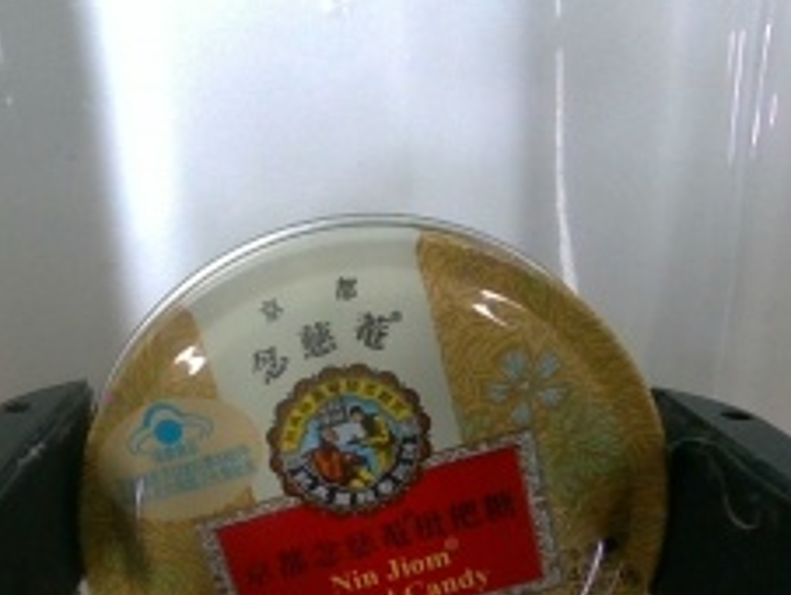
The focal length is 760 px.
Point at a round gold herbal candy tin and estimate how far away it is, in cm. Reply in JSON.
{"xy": [372, 495], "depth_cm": 8.4}
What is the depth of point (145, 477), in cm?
8.5
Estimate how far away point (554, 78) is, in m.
0.14
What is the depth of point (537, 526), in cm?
8.6
